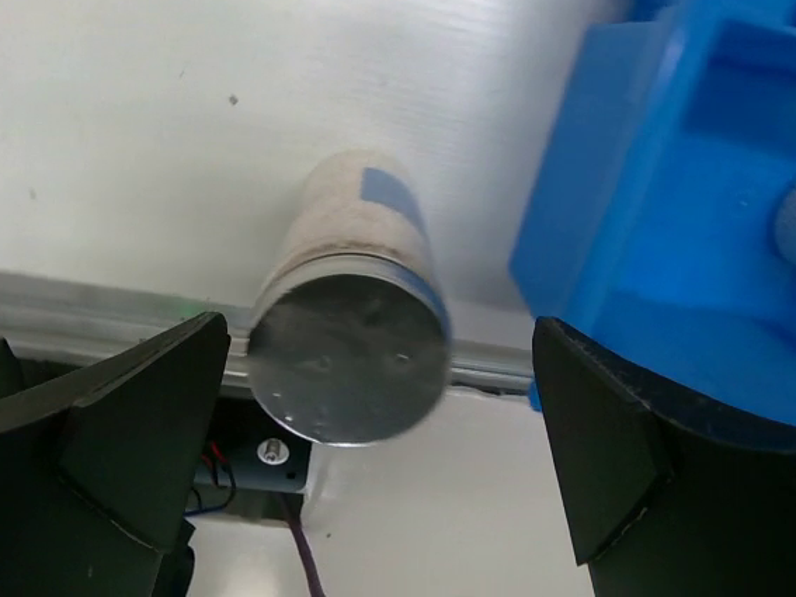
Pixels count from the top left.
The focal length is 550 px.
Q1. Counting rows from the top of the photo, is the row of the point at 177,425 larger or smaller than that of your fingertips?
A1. larger

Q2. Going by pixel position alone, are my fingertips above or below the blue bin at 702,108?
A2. below

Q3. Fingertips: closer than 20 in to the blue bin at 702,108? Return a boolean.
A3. true

